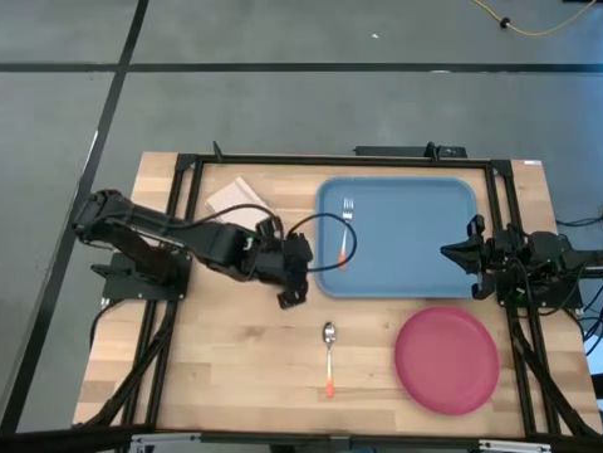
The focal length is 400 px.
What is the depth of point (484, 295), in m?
0.816
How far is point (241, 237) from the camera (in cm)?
64.6
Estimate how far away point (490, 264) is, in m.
0.846
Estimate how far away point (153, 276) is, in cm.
89.6
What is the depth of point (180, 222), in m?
0.641
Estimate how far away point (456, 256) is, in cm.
84.9
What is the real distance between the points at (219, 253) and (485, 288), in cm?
51.7
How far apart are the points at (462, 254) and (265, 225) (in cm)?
41.7
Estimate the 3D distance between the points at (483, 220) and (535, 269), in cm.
14.9
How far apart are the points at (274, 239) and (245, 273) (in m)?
0.157
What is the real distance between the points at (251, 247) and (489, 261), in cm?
49.5
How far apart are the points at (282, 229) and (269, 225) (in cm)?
2.7
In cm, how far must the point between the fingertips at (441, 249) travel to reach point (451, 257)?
2.6
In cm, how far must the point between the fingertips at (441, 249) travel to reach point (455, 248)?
3.0
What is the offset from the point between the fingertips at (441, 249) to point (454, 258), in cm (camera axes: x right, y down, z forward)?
2.6, 1.9, -0.4
